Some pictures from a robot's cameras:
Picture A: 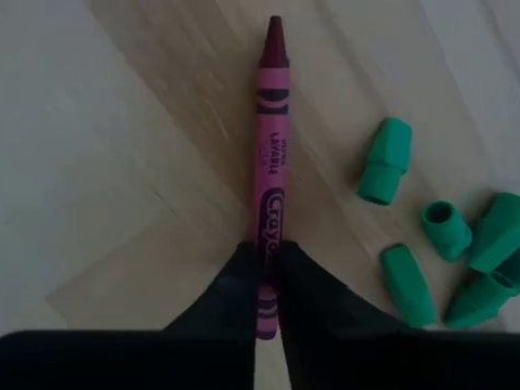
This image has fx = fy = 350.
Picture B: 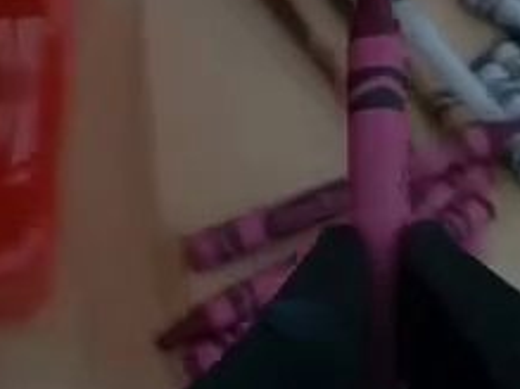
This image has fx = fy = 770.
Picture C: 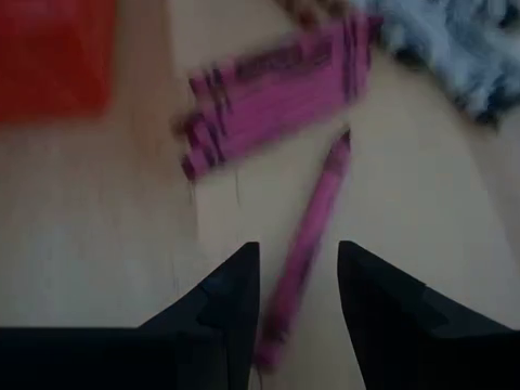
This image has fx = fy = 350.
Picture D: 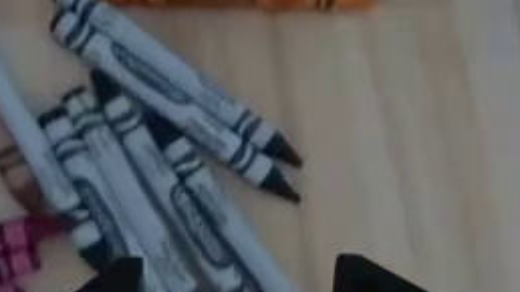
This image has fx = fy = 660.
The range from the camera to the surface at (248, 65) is 21 cm.
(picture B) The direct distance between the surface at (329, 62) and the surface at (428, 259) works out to 13 cm.
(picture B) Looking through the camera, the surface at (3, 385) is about 17 cm away.
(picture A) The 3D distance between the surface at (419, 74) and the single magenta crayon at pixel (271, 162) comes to 5 cm.
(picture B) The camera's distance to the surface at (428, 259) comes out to 9 cm.
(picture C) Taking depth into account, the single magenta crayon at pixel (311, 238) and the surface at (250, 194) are 3 cm apart.
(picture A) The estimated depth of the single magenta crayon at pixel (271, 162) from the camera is 9 cm.
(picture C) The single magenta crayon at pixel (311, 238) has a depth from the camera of 12 cm.
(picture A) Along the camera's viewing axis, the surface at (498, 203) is 11 cm out.
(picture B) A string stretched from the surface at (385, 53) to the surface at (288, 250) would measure 8 cm.
